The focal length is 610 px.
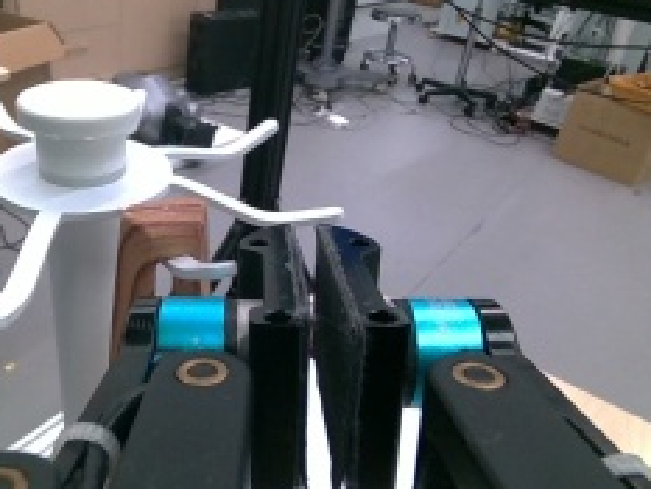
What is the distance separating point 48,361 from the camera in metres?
1.435

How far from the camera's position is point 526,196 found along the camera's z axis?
274.4 cm

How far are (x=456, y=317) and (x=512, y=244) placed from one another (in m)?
2.374

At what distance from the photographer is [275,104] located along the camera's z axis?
56.34 inches

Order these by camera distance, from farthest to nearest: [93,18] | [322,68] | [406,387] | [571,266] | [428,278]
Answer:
[322,68] > [93,18] > [571,266] > [428,278] > [406,387]

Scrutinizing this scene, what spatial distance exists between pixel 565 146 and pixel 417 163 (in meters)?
0.803

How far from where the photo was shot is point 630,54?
340.9 centimetres

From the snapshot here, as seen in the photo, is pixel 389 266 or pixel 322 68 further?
pixel 322 68

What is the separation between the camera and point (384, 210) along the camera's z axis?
7.989 feet

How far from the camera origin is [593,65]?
10.880 ft

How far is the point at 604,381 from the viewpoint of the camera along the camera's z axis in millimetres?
1771

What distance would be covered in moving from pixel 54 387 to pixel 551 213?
2.084 metres

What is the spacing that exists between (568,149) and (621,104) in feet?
1.031

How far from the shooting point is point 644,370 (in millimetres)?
1850

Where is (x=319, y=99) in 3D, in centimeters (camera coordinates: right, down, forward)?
(-4.2, -81.5, 342.2)

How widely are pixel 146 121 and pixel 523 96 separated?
88.00 inches

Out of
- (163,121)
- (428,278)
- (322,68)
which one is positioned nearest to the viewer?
(428,278)

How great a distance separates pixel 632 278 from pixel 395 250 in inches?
33.39

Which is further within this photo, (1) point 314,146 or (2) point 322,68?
(2) point 322,68

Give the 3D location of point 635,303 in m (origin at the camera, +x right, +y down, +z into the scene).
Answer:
(1.014, 0.195, 2.148)

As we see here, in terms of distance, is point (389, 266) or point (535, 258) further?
point (535, 258)

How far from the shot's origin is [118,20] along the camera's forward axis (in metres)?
2.800

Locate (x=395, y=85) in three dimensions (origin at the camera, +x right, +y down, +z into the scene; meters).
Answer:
(0.419, -0.990, 3.851)
